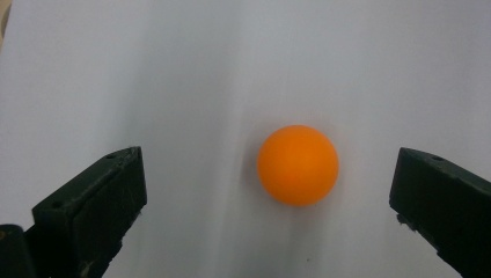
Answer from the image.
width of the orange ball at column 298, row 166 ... 3.9 centimetres.
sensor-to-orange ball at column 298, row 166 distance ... 11.3 centimetres.
